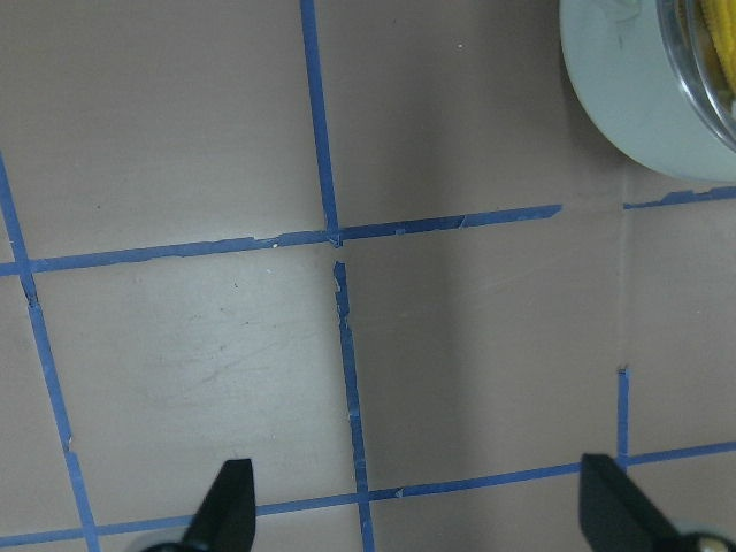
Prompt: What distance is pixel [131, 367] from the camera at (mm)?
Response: 433 mm

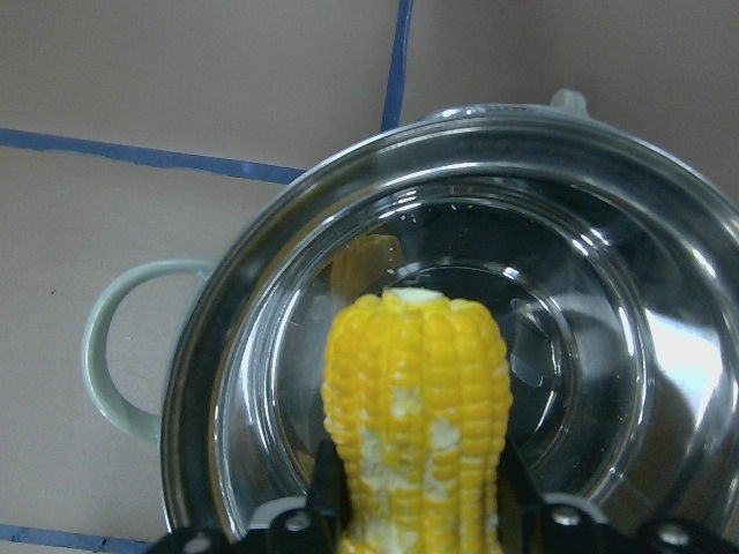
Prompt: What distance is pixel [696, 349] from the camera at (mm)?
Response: 233 mm

